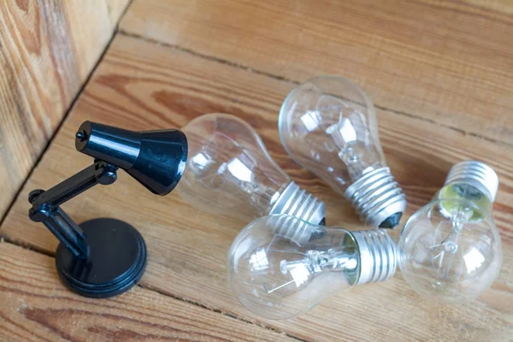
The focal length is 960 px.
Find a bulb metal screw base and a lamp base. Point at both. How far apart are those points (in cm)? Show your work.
Bulb metal screw base: at (377, 198), depth ≈ 50.6 cm
Lamp base: at (104, 260), depth ≈ 50.5 cm
Gap in the image plane ≈ 14.7 cm
Depth gap = 50.6 − 50.5 = 0.1 cm
Distance = √(gap in the image plane² + depth gap²) = √(14.7² + 0.1²) = 14.7 cm
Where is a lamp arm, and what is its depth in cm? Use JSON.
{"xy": [62, 195], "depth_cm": 45.6}
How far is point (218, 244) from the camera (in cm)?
52.1
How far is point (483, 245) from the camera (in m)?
0.479
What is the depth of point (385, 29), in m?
0.604
